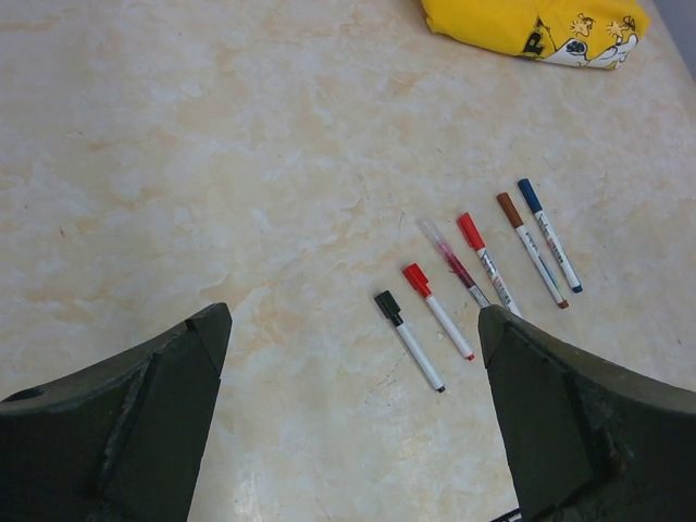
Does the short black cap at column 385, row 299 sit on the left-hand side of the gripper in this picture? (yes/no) No
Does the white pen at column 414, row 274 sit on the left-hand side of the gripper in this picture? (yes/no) No
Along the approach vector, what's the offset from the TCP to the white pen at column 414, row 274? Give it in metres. 0.169 metres in the pointing direction.
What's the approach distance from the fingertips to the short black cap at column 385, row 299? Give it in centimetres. 14.3 centimetres forward.
